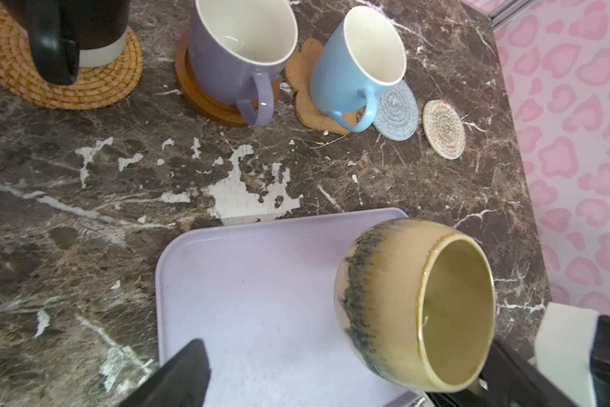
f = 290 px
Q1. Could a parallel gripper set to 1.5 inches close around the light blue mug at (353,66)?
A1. no

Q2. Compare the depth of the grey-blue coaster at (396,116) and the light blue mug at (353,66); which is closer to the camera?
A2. the light blue mug

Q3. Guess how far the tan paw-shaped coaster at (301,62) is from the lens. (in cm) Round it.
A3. approx. 38 centimeters

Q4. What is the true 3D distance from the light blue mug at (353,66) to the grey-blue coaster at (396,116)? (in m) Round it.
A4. approx. 0.18 meters

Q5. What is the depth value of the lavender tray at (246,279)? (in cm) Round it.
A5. approx. 29 centimeters

